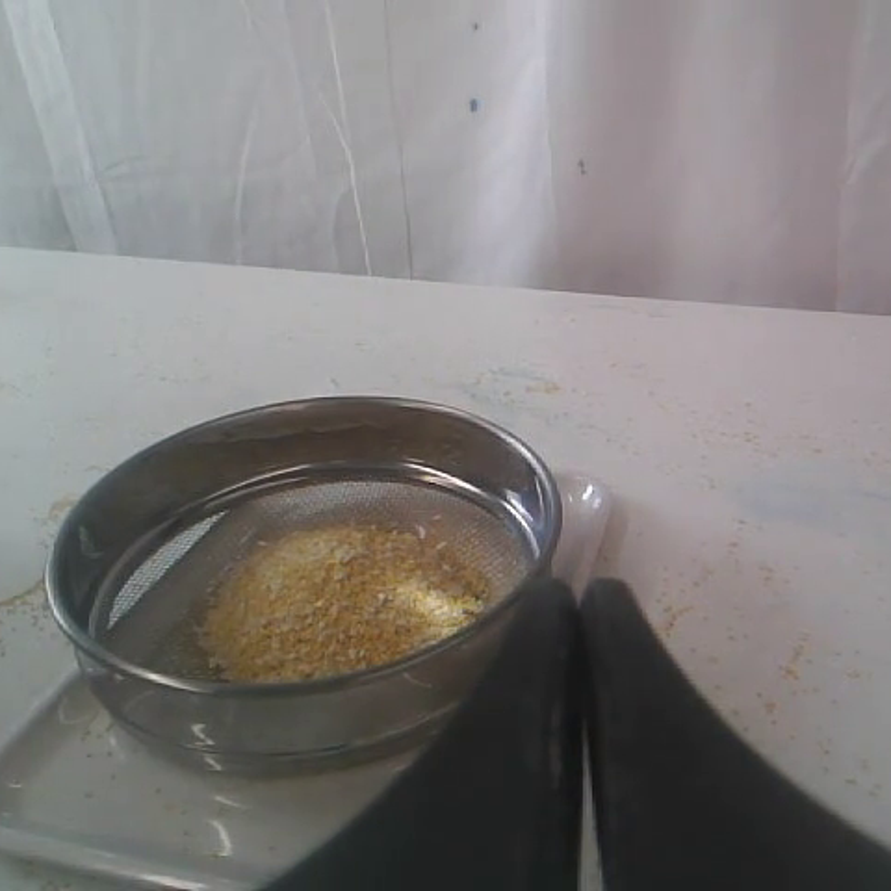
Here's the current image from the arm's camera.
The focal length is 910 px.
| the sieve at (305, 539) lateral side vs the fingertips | left |
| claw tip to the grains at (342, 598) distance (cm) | 28.4 |
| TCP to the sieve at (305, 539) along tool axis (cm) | 28.8 |
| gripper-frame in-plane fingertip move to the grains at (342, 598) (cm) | left: 9.0 and down: 13.5 |
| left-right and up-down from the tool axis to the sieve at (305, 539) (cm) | left: 12.0 and down: 13.7 |
